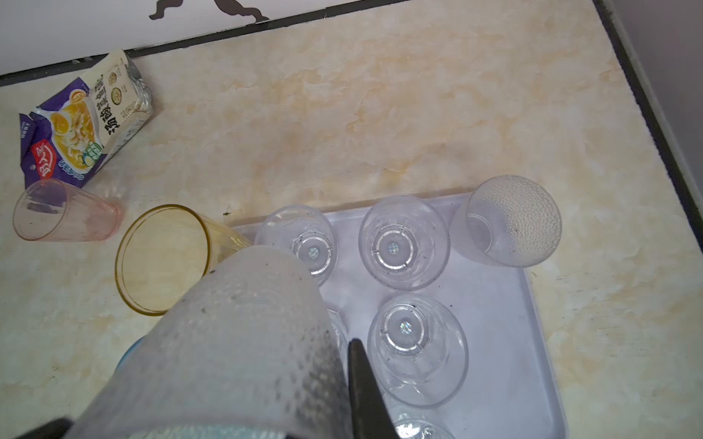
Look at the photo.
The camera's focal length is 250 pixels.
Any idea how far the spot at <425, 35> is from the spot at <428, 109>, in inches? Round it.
5 in
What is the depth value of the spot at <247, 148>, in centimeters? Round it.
37 cm
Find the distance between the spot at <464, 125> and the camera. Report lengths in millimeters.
350 mm
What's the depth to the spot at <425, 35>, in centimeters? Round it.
38 cm
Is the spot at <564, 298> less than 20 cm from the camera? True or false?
false
